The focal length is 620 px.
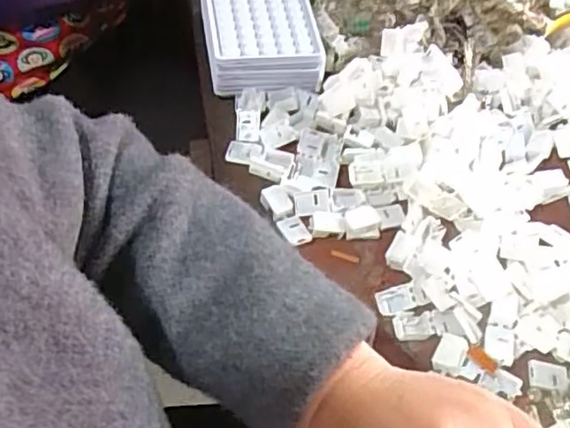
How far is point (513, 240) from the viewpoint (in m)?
0.481

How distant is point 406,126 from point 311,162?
0.091 metres

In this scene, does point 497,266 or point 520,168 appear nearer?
point 497,266

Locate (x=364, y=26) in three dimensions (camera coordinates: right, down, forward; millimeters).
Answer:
(77, -180, 590)

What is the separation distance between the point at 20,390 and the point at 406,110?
39.4cm

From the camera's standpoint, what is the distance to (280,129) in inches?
20.55

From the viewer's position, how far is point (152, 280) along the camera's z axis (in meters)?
0.309

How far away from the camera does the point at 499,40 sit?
0.587 meters

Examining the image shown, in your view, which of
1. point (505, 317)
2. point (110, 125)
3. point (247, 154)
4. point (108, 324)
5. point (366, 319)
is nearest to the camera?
point (108, 324)

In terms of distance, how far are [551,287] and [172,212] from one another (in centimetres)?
29.7

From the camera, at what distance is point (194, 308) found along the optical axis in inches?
12.22

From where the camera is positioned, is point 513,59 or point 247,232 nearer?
point 247,232

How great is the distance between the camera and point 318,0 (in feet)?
2.059

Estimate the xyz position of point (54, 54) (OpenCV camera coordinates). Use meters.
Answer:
(-0.264, -0.183, 0.714)

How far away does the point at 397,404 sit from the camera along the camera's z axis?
10.44 inches

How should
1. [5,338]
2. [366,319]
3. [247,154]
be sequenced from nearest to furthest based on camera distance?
1. [5,338]
2. [366,319]
3. [247,154]

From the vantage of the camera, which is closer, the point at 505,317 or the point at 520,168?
the point at 505,317

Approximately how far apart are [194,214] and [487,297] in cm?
23.3

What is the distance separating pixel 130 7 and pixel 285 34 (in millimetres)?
311

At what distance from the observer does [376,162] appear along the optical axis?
50.8cm

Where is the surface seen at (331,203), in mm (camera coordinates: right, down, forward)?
(37, -8, 487)

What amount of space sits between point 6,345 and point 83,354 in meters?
0.030

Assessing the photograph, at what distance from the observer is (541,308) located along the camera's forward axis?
449mm
